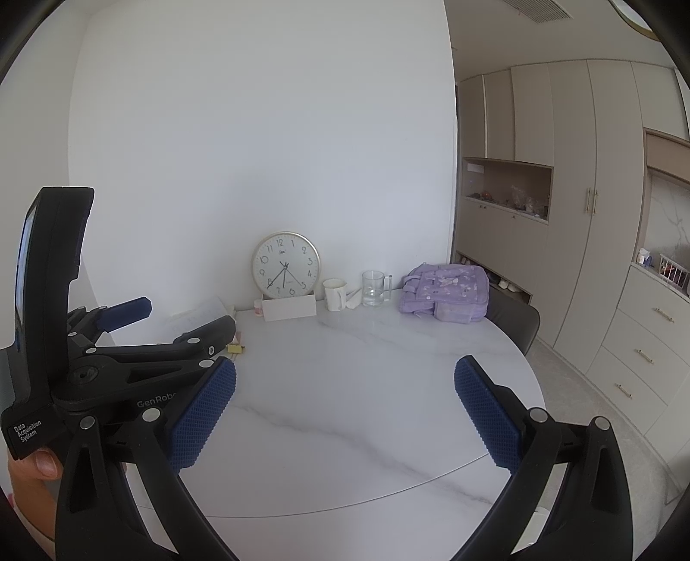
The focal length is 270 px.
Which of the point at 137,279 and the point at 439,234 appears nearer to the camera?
the point at 137,279

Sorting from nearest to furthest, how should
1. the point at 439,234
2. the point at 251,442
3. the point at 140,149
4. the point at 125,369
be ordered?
the point at 125,369 → the point at 251,442 → the point at 140,149 → the point at 439,234

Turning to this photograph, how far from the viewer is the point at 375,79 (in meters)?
0.768

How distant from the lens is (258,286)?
963 millimetres

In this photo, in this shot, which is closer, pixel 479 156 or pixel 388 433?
pixel 388 433

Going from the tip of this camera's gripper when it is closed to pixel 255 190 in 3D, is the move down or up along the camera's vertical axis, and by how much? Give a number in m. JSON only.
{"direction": "up", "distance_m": 0.362}

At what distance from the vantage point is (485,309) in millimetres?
860

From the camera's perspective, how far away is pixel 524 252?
190.7 centimetres

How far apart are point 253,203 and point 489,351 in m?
0.932

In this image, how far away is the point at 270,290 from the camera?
969 millimetres

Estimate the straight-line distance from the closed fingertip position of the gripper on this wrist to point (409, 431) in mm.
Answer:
506

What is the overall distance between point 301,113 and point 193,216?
523 millimetres

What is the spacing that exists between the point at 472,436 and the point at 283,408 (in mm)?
453

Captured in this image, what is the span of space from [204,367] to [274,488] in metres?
0.467

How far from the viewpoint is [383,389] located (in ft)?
2.105

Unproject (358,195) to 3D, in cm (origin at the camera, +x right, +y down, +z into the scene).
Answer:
(5.3, -33.0, 95.0)

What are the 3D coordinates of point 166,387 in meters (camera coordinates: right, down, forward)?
(-0.077, 0.045, 0.091)

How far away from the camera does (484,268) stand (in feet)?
8.168

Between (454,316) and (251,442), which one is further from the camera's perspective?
(454,316)

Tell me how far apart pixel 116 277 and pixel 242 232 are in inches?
23.40

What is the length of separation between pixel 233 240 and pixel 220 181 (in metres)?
0.222

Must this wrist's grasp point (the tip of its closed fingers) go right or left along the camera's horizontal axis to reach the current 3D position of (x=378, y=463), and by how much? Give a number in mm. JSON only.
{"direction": "right", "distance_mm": 69}

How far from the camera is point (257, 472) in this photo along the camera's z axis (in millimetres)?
423

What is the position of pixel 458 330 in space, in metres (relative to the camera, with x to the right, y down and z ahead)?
(0.397, 0.159, 0.852)

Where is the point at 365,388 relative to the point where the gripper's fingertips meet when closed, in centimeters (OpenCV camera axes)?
(5.4, 23.1, 52.0)

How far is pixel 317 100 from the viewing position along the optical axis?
0.761 m

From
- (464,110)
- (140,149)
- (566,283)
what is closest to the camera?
(140,149)
